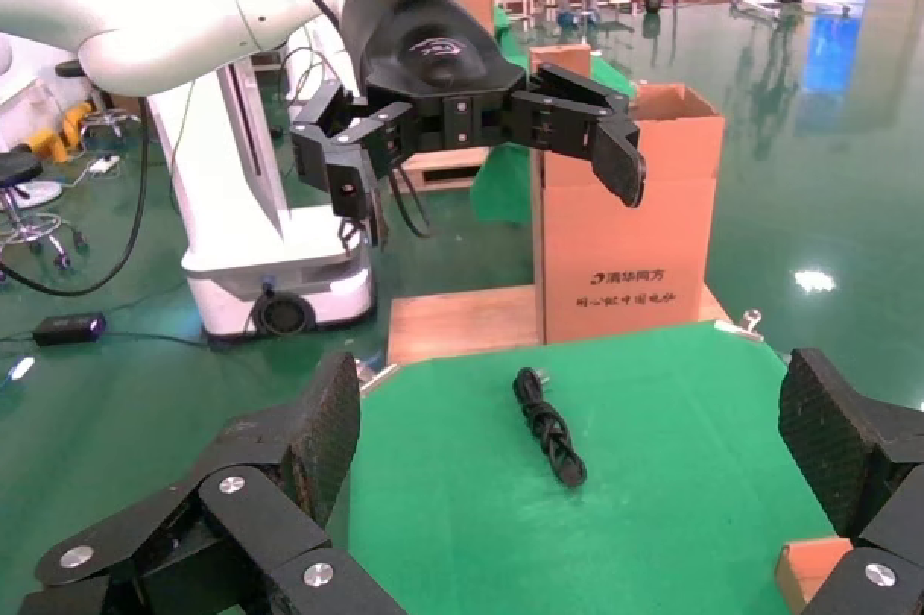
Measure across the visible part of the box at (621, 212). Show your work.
Physical size ≈ 35.8 cm
Edges: (537, 216), (711, 209)
Size in pixels = √((711 - 537)² + (216 - 209)²) = 174 px
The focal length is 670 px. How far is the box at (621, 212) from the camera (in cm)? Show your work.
Distance = focal length · physical size / size in pixels = 670 · 35.8 / 174 = 137.9 cm
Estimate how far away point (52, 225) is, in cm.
258.4
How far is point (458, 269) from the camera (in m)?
2.236
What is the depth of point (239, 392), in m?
1.796
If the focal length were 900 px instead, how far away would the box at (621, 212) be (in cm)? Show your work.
Distance = focal length · physical size / size in pixels = 900 · 35.8 / 174 = 185.2 cm
